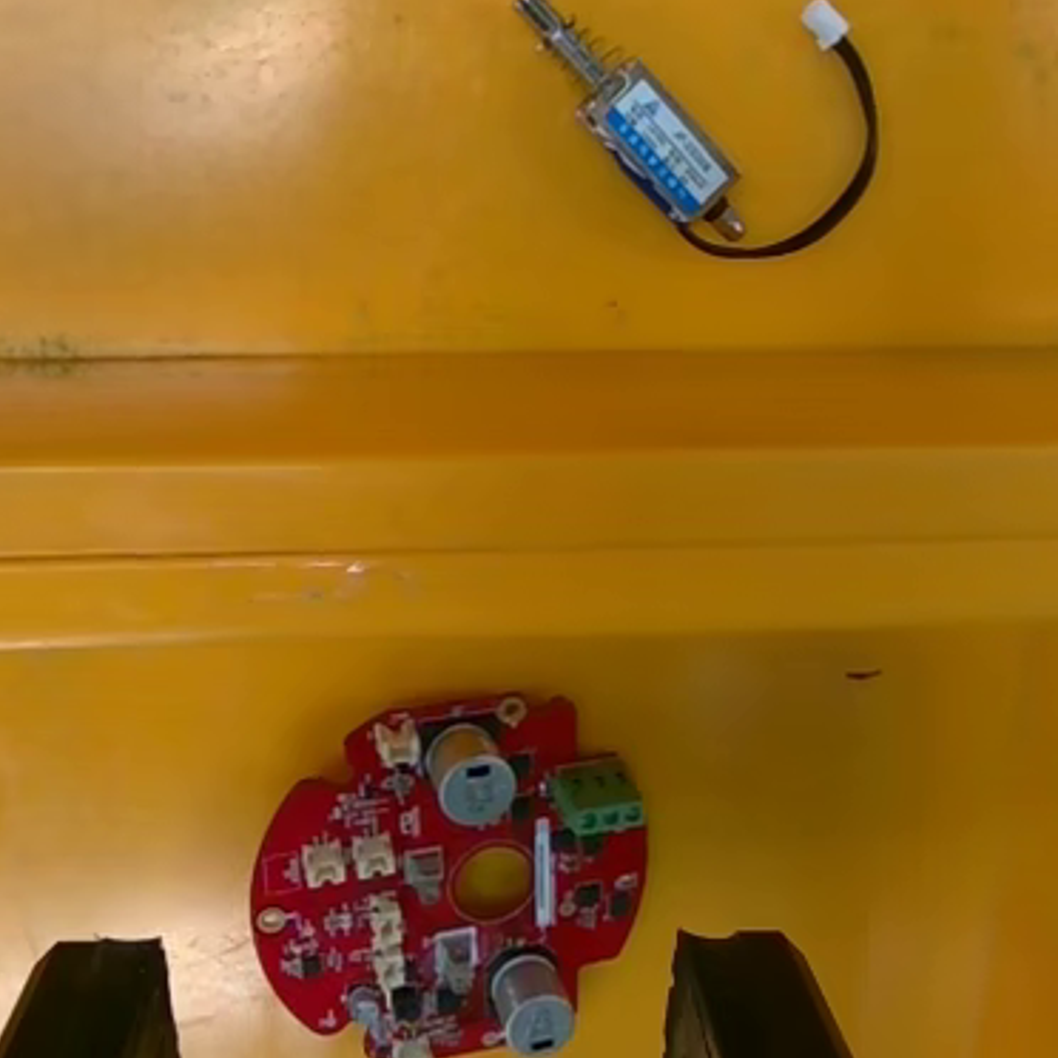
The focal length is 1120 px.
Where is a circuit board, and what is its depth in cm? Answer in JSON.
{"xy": [382, 900], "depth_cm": 24.6}
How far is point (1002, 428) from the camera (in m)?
0.184
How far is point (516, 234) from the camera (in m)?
0.227
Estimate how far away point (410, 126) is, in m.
0.221
